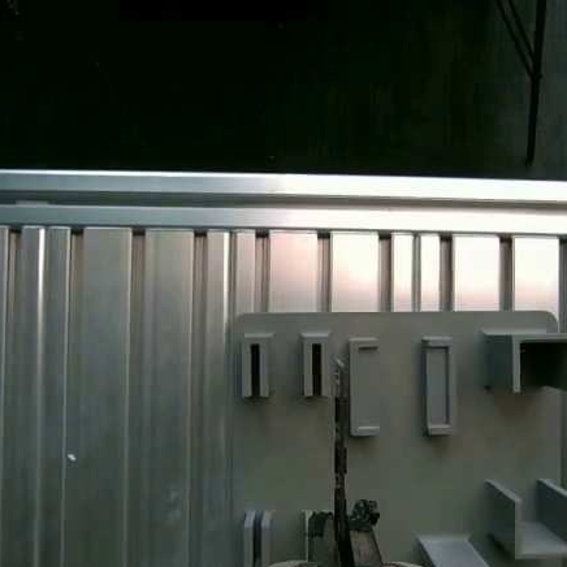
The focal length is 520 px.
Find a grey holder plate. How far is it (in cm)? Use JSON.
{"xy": [435, 435], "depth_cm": 32.5}
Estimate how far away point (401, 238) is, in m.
0.335
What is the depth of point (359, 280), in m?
0.332
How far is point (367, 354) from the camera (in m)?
0.317
